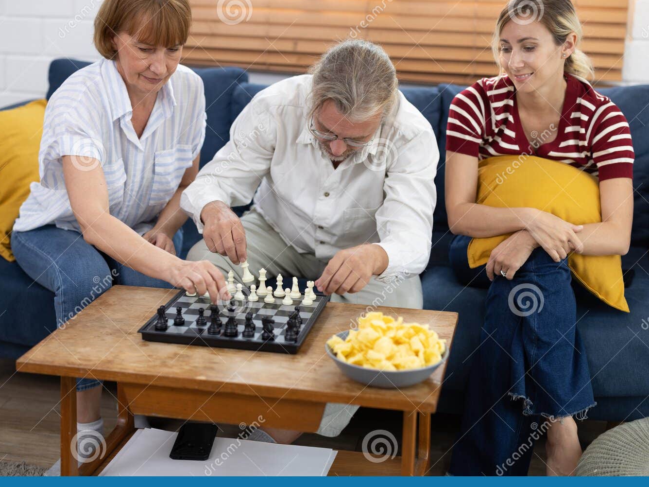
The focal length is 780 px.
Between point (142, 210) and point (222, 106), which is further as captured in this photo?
point (222, 106)

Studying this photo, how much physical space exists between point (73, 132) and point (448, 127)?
0.93 metres

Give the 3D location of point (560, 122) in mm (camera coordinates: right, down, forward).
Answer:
(607, -312, 2031)

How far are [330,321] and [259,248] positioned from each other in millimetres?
560

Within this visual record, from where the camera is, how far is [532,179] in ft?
6.45

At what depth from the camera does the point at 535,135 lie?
6.75 feet

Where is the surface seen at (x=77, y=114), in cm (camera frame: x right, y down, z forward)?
(-58, -30, 184)

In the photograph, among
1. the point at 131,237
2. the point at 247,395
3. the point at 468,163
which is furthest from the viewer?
the point at 468,163

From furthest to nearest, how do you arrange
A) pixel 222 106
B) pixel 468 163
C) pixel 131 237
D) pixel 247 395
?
pixel 222 106
pixel 468 163
pixel 131 237
pixel 247 395

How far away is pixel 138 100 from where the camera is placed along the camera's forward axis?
6.56 feet

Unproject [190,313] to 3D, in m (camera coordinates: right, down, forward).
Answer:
(-0.27, 0.14, 1.57)

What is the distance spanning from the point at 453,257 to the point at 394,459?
612 millimetres

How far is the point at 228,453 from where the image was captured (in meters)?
1.63

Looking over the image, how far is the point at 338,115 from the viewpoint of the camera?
1.68 meters

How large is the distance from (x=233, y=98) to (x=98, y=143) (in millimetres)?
815

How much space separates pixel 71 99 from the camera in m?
1.85

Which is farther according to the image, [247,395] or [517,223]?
[517,223]

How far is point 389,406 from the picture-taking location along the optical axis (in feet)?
4.24

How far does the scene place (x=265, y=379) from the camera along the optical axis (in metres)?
1.33

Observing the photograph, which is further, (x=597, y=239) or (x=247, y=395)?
(x=597, y=239)

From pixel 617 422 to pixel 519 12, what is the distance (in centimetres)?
108

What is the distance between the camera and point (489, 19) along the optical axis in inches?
106
